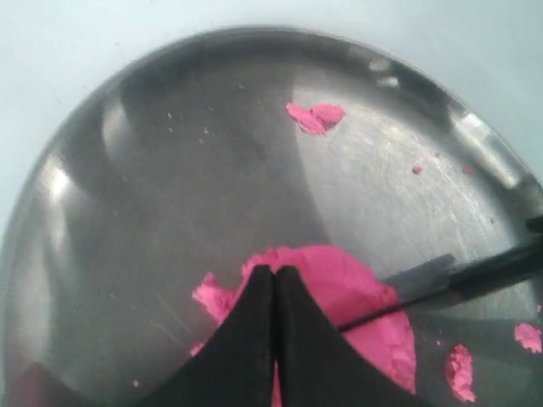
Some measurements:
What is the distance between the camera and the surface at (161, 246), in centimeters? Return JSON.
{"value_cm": 16.2}
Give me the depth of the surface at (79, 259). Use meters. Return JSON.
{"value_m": 0.146}
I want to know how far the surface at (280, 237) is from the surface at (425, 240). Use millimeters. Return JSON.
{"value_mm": 79}
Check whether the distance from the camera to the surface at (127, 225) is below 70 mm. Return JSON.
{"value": false}
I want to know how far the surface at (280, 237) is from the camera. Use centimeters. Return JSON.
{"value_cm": 18.6}
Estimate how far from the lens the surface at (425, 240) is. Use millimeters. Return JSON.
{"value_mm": 213}
